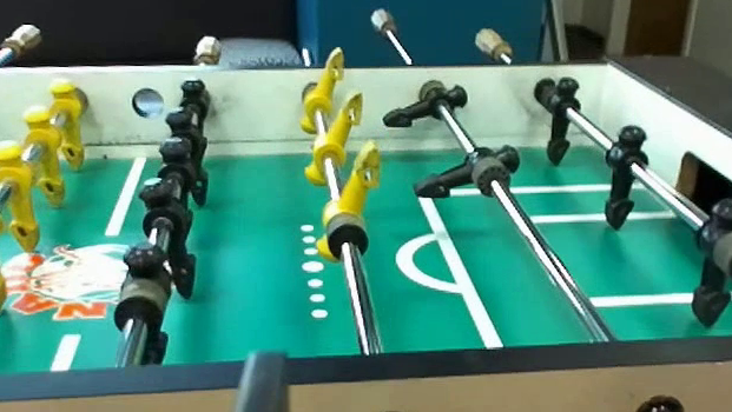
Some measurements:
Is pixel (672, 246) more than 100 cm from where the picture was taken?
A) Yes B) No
B) No
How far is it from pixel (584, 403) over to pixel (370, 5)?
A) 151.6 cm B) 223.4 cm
A) 151.6 cm
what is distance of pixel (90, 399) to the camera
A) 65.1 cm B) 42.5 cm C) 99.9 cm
B) 42.5 cm
